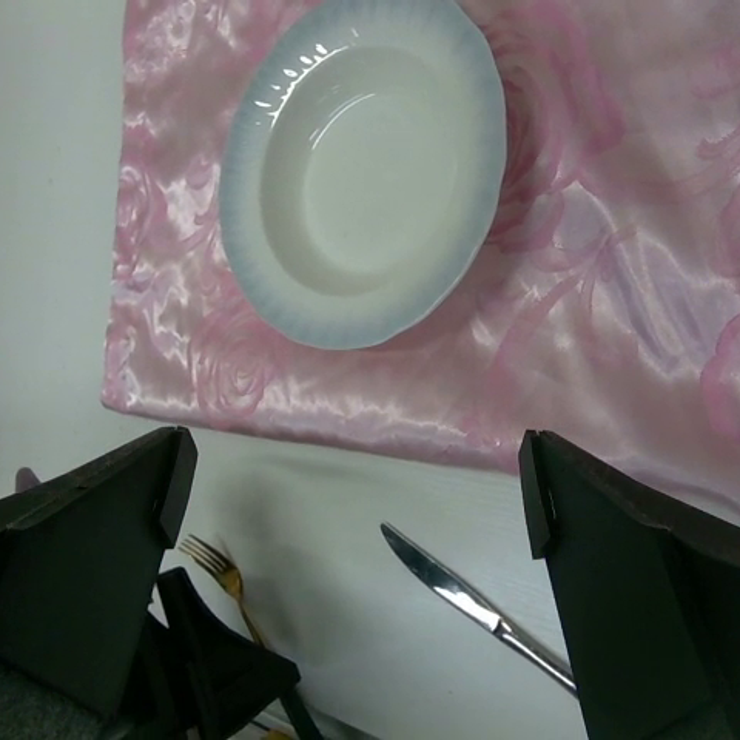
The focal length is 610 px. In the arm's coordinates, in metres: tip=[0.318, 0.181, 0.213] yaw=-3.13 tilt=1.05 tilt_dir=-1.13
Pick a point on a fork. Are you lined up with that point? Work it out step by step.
Fork: pixel (201, 551)
Spot straight below the gripper: (586, 418)
Offset right in the picture ≈ -0.301 m
Offset up in the picture ≈ -0.111 m
Picture right, in the arm's axes = (cos(yaw), sin(yaw)) = (cos(-3.13), sin(-3.13)) = (-1.000, -0.012)
Picture up, in the arm's axes = (-sin(yaw), cos(yaw)) = (0.012, -1.000)
Move = offset right × picture right + offset up × picture up = -0.301 × (-1.000, -0.012) + (-0.111) × (0.012, -1.000) = (0.300, 0.115) m
Goal = tip + move = (0.318, 0.181) + (0.300, 0.115) = (0.618, 0.296) m
Distance to move = √(0.300² + 0.115²) = 0.321 m
Lined up (within 0.02 m)? 0.321 ≥ 0.02, so no
